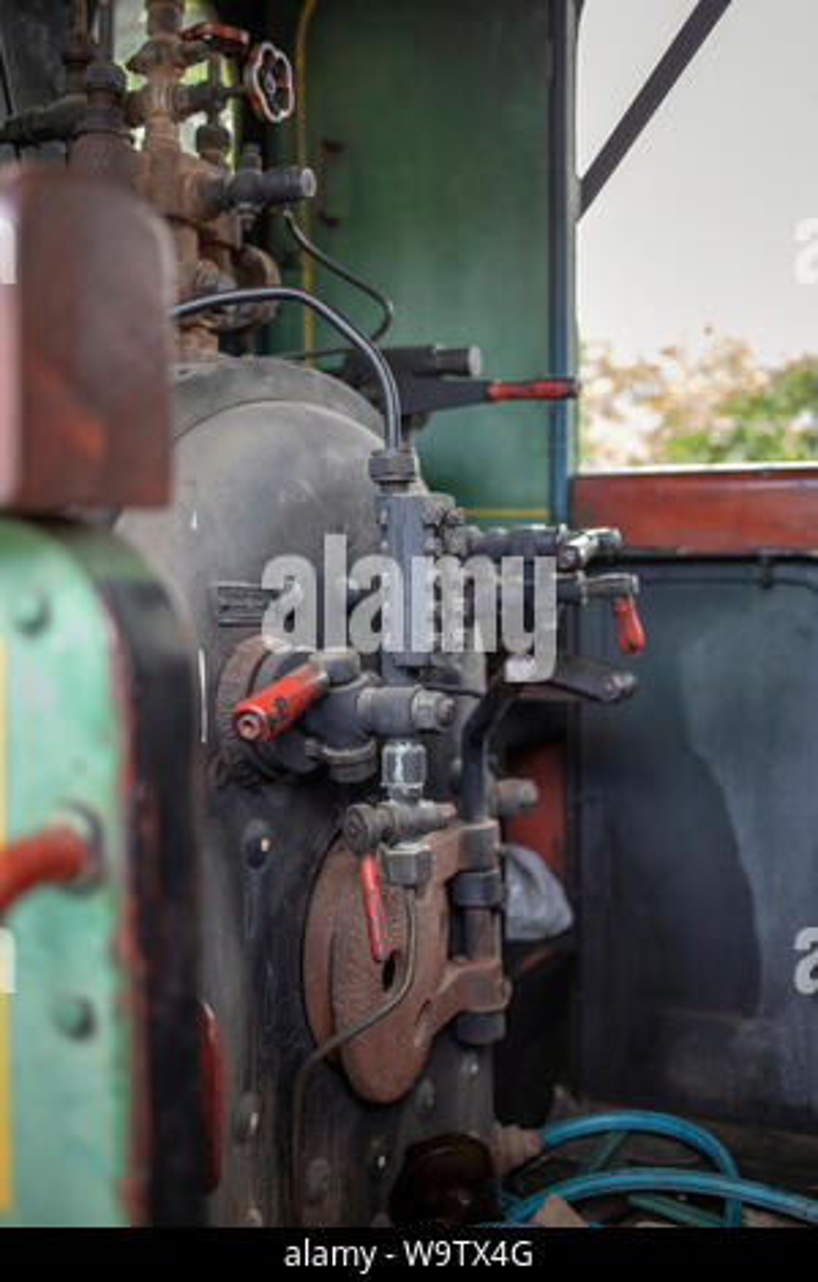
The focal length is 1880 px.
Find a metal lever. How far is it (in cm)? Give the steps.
Position in the image: (279, 705)
Edge pixels: (238, 735), (325, 672)
Span in pixels = sqrt((325 - 238)^2 + (735 - 672)^2) = 107 px
True span: about 13.0 cm
Depth = focal length * true span / span in pixels = 1880 * 13.0 / 107 = 228.4 cm
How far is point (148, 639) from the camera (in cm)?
157.1
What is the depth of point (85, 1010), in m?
1.568
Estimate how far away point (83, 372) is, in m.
1.542
